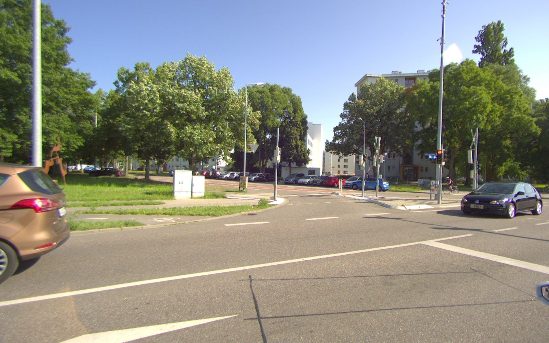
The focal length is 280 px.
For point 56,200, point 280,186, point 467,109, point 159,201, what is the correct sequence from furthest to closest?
point 467,109, point 280,186, point 159,201, point 56,200

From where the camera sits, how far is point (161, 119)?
72.7 feet

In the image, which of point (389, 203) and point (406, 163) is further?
point (406, 163)

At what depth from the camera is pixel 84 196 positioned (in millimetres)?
4047

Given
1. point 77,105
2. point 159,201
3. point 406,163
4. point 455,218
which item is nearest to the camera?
point 455,218

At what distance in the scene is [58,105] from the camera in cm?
3902

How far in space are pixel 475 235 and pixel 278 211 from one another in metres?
6.28

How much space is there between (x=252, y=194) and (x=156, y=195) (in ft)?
19.8

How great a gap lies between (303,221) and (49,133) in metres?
32.5

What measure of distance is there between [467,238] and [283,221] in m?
4.81

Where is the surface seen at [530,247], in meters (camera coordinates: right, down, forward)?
(5.50, 1.53, 6.10)

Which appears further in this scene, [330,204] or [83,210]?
[330,204]

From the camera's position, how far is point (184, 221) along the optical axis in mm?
8441

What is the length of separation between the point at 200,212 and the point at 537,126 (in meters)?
43.6

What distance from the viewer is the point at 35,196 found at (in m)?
3.75

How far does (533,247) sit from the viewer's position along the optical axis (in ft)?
19.9

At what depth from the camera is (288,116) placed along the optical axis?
66815 millimetres

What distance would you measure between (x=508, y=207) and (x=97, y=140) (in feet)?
167

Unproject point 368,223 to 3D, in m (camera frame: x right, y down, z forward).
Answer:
(2.88, 1.49, 8.82)

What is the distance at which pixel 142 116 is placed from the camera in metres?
23.9

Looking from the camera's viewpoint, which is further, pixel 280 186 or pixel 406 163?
pixel 406 163

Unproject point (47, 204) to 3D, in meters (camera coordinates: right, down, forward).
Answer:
(-3.08, 0.39, 3.77)

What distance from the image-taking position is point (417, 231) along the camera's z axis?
24.7 feet
